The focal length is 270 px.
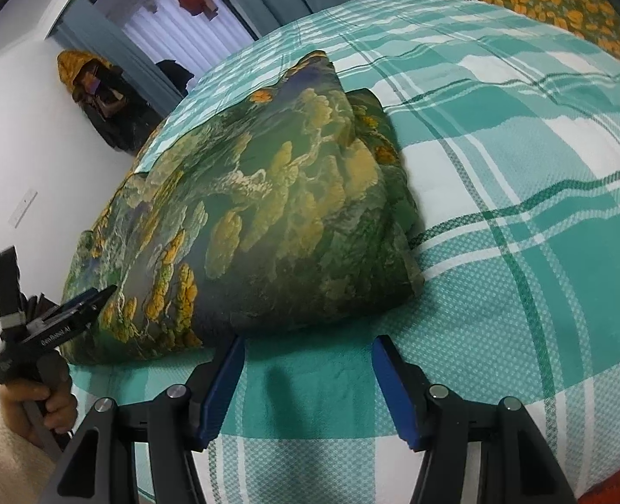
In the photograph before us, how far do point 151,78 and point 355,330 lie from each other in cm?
260.4

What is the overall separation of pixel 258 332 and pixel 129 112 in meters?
2.466

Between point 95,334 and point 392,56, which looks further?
point 392,56

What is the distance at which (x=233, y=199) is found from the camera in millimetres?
139

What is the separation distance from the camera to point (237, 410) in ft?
0.410

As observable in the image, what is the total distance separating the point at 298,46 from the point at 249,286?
727 mm

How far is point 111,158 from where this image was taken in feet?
5.799

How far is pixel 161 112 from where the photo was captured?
76.31 inches

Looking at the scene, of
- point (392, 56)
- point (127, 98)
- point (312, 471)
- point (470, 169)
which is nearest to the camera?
point (312, 471)

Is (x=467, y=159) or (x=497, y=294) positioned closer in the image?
(x=497, y=294)

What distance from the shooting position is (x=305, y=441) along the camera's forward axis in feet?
0.345

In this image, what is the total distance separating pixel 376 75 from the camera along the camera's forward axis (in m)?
0.277

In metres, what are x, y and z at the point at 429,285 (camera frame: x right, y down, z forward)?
(0.059, 0.016, 0.121)

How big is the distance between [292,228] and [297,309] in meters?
0.035

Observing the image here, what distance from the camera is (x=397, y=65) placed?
0.271 m

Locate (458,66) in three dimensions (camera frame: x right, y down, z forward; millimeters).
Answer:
(170, -216, 213)

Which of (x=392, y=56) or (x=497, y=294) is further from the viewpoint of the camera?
(x=392, y=56)

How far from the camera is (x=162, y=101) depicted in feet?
6.207

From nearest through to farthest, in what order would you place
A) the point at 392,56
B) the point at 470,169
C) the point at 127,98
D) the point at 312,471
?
the point at 312,471
the point at 470,169
the point at 392,56
the point at 127,98

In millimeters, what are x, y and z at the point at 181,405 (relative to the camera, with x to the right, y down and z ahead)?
(-40, 47, 65)

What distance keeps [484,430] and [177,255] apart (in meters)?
0.166

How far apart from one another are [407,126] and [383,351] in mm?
177

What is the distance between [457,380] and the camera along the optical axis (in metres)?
0.092
